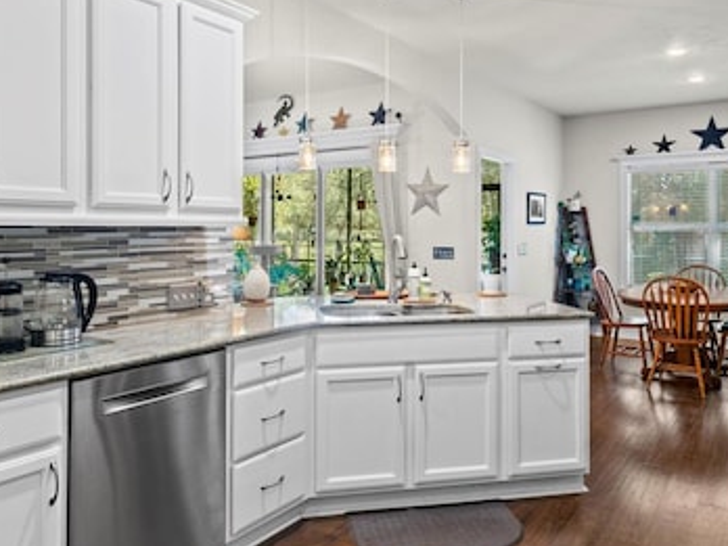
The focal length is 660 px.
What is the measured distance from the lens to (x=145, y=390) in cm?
216

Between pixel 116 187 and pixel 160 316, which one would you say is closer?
pixel 116 187

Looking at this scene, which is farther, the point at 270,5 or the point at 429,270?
the point at 429,270

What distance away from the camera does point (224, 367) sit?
2.47 meters

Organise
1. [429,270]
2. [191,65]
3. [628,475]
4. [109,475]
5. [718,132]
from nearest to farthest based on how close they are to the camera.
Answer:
[109,475]
[191,65]
[628,475]
[429,270]
[718,132]

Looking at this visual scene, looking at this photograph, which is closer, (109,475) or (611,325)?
(109,475)

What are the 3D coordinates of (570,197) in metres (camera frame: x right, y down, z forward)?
(2.42, -0.89, 7.59)

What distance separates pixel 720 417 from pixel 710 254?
3.03 meters

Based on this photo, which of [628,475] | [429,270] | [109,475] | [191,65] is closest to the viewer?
[109,475]

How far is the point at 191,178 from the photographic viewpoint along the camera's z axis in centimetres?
273

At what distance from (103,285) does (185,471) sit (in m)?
0.92

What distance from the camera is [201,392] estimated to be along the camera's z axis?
2.36 metres

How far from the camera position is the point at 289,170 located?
6017 millimetres

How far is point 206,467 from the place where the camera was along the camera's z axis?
2.39m

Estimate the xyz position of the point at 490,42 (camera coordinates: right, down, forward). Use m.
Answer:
(0.91, -1.66, 4.58)

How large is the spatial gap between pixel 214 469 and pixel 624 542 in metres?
1.66

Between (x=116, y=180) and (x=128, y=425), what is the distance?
2.91 feet

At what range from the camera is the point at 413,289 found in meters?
3.63

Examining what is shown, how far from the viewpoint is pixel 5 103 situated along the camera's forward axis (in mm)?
2075

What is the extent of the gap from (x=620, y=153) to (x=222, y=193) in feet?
18.7

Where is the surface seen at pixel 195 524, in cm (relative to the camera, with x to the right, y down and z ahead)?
(-57, 85, 237)

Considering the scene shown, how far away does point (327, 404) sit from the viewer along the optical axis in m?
2.89

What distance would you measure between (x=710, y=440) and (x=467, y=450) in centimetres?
187
